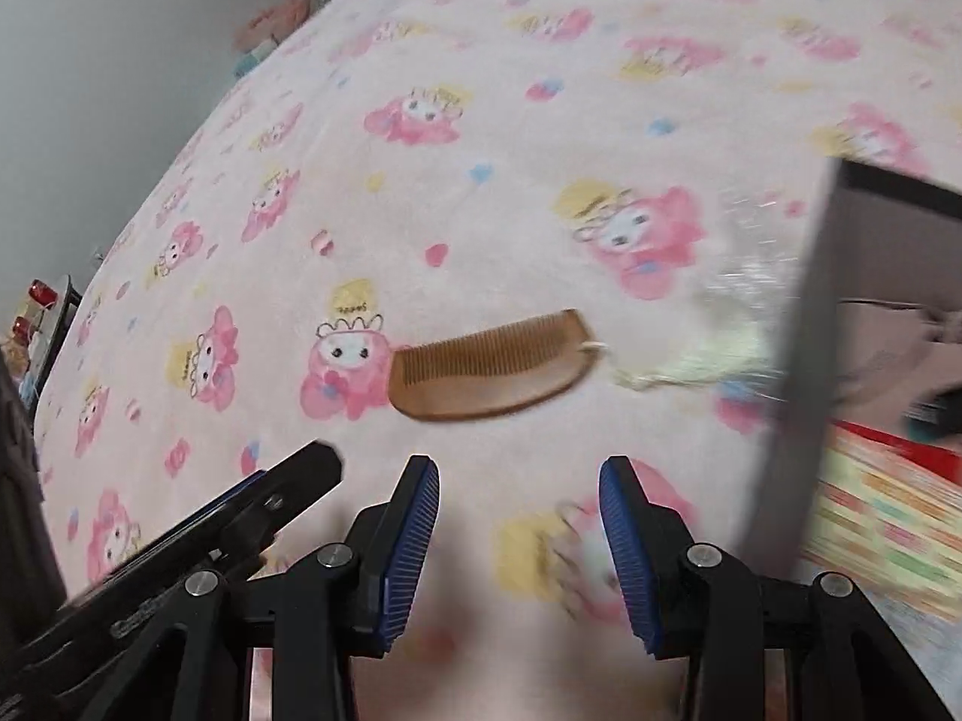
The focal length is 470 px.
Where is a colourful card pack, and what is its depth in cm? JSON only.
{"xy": [899, 509], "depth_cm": 13.0}
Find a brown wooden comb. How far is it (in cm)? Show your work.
Pixel: (494, 366)
Edges: (389, 397), (601, 346)
Size in pixels = √((601 - 389)² + (397 - 346)²) = 218 px
Actual size ≈ 12.7 cm
Distance = focal length · actual size / size in pixels = 470 · 12.7 / 218 = 27.4 cm
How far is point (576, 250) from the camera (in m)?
0.280
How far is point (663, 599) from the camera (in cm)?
6.9
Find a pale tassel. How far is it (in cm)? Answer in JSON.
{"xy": [730, 351], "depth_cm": 21.9}
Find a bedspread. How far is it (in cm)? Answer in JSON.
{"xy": [524, 96], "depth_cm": 36.1}
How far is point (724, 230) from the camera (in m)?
0.255
